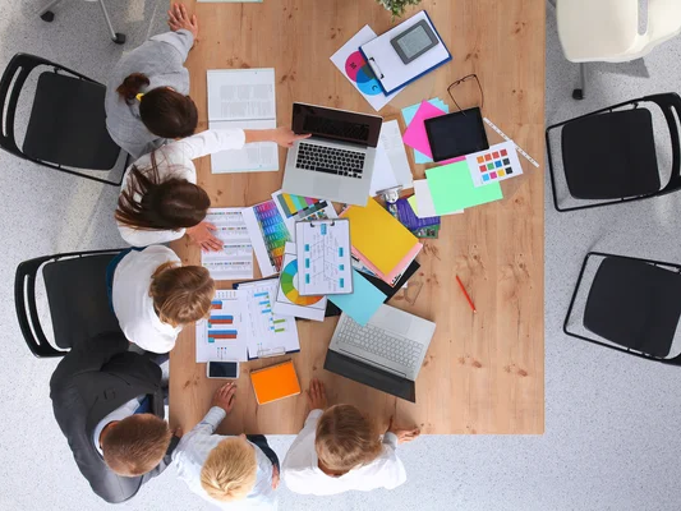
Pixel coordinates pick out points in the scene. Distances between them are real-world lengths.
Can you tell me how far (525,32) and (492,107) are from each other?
0.93 ft

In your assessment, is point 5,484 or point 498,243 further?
point 5,484

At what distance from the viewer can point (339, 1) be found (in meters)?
1.78

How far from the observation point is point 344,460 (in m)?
1.61

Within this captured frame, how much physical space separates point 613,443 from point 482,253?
141cm

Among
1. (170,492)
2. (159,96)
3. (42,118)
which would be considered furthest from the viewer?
(170,492)

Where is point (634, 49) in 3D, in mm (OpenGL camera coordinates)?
(1104, 775, -1917)

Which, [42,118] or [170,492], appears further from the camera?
[170,492]

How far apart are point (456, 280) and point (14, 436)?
2.24m

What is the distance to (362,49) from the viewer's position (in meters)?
1.76

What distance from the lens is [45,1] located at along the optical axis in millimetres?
2479

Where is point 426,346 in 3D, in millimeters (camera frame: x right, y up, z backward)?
(292, -312, -1740)

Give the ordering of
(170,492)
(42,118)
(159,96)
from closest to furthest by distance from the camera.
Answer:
1. (159,96)
2. (42,118)
3. (170,492)

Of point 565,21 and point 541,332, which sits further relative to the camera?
point 565,21

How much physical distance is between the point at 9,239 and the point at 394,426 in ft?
6.65

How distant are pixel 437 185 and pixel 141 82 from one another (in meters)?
1.03

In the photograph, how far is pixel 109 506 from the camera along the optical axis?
96.9 inches

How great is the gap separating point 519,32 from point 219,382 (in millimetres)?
1588

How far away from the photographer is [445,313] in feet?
5.75

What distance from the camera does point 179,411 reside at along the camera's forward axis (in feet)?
5.82

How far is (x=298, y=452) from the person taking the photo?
5.83 ft

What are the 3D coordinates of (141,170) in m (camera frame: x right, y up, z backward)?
(-0.65, 0.28, -1.67)

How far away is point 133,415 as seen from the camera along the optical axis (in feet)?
5.55
